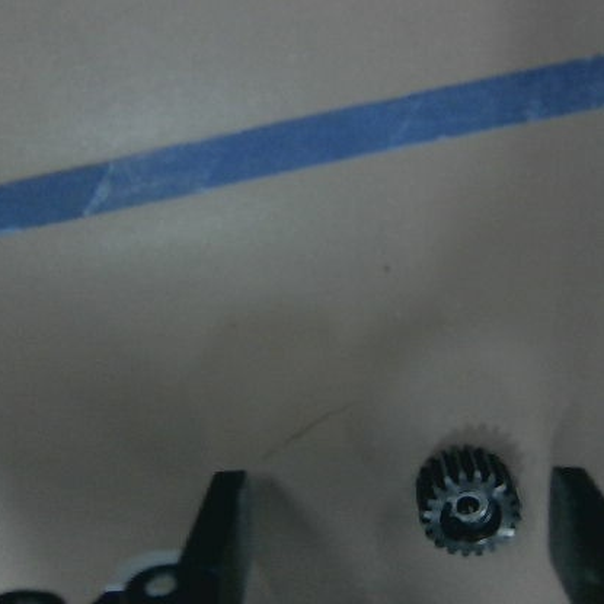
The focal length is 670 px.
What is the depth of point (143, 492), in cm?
15.7
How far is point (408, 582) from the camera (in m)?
0.164
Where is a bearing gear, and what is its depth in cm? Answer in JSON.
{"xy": [465, 488], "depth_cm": 14.9}
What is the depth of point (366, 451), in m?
0.154
